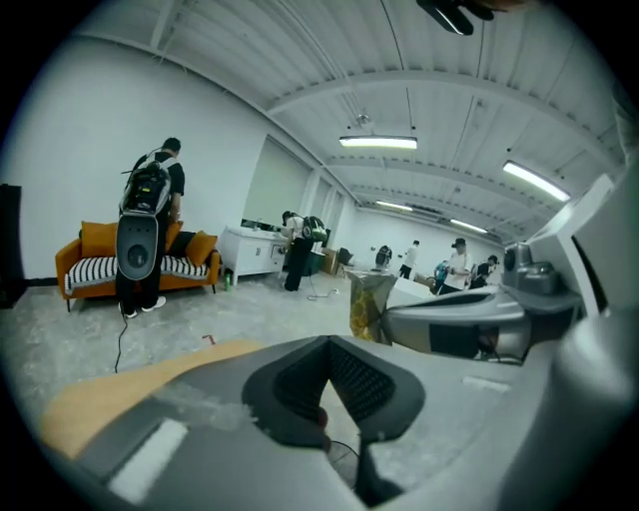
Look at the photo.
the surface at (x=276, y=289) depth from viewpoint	2.25m
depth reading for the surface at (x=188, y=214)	1.51m
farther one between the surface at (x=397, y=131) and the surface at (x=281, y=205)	The surface at (x=281, y=205)
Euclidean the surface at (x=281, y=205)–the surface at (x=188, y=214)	1.76m
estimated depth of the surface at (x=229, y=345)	0.55m
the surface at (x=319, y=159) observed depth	2.97m
